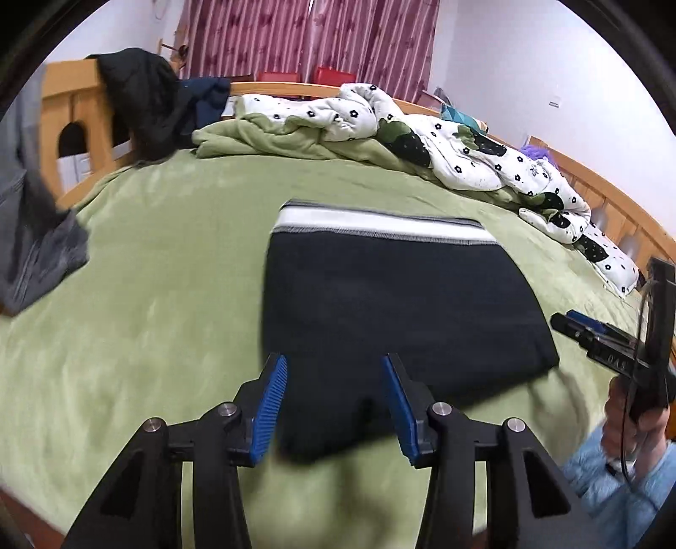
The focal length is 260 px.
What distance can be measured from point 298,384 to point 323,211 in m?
0.222

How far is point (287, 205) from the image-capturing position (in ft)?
1.043

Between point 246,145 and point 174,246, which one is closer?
point 174,246

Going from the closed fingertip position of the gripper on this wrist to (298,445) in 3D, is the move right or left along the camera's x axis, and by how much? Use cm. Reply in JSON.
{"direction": "left", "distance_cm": 2.0}

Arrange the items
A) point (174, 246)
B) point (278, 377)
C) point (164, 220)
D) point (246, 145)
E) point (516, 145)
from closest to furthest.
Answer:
point (278, 377)
point (174, 246)
point (164, 220)
point (246, 145)
point (516, 145)

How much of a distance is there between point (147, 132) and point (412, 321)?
843mm

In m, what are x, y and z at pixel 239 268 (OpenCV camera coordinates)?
(-0.112, -0.027, 0.291)

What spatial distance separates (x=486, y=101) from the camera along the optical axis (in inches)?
55.94

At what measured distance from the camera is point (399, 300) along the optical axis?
23.8 cm

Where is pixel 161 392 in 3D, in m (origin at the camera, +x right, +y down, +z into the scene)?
(-0.137, 0.080, 0.162)

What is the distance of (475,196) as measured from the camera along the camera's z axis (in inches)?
29.46

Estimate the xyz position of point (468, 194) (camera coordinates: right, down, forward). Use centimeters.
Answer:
(45.0, -32.8, 74.2)

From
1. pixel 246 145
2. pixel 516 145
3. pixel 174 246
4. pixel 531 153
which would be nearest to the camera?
pixel 174 246

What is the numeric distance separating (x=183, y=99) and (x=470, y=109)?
7.268ft

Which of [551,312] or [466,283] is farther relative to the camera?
[551,312]

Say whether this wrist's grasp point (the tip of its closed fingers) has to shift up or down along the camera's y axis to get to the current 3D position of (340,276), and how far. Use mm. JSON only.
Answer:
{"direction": "up", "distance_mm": 50}

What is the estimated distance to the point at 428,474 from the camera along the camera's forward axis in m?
0.148

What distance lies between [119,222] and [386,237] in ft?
1.510

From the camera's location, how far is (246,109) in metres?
0.715

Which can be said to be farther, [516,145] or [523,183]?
[516,145]

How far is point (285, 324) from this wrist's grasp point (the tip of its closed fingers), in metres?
0.084

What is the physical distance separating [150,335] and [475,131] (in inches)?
43.44

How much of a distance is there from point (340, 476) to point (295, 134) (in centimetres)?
79.9

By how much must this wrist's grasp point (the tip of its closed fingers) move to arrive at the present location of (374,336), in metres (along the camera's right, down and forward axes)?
(0.032, 0.001, 0.071)

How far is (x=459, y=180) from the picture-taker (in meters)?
0.698

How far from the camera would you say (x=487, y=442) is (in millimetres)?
61

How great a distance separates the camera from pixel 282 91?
797mm
